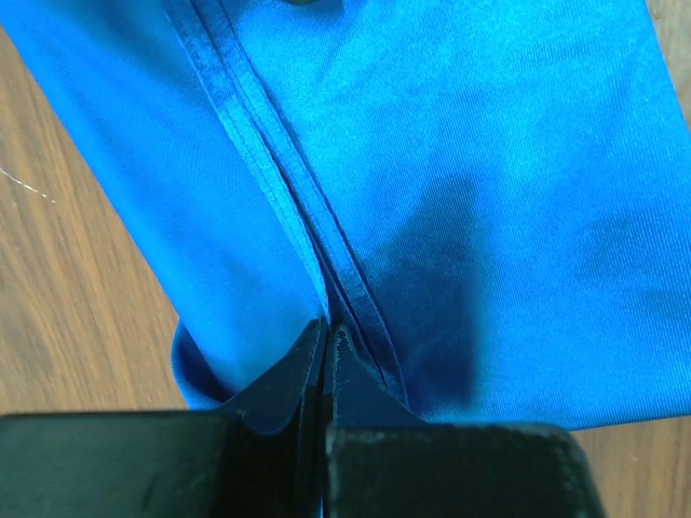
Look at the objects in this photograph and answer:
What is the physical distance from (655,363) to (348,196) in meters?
0.099

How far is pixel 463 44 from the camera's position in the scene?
4.20 inches

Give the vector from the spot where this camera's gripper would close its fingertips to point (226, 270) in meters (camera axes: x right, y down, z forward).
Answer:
(-0.037, -0.022, 0.001)

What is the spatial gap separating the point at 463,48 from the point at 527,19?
16mm

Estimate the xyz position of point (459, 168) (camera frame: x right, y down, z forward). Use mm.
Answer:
(30, -26, 117)

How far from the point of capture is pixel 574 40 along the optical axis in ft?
0.322

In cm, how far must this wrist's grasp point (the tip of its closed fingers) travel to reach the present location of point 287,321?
1.5

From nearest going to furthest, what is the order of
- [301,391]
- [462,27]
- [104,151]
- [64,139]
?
[301,391]
[462,27]
[104,151]
[64,139]

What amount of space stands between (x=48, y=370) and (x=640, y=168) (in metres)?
0.273

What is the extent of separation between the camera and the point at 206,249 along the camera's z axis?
5.86 inches

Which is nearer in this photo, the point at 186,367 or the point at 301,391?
the point at 301,391

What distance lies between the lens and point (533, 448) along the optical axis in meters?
0.032

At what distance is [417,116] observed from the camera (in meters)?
0.117

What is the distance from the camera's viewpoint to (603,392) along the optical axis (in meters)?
0.123

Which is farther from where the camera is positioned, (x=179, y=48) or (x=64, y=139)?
(x=64, y=139)

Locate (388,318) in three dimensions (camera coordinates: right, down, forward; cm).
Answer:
(1.2, 1.8, 13.8)

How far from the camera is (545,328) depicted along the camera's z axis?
123 mm

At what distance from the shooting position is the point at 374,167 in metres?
0.125

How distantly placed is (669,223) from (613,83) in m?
0.038

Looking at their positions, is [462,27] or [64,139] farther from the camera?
[64,139]

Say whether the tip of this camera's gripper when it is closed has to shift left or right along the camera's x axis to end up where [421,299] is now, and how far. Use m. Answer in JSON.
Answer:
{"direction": "right", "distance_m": 0.030}

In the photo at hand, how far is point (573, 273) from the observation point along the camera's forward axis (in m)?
0.116

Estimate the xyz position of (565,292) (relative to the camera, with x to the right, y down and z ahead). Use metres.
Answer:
(0.060, 0.009, 0.118)

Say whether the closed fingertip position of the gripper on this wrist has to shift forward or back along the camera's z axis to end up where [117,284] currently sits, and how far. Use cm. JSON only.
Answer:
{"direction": "forward", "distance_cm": 3.6}

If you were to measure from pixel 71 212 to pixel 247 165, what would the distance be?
9.9cm

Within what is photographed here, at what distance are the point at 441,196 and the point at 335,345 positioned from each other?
0.170ft

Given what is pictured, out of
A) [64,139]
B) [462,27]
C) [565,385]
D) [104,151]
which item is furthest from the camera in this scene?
[64,139]
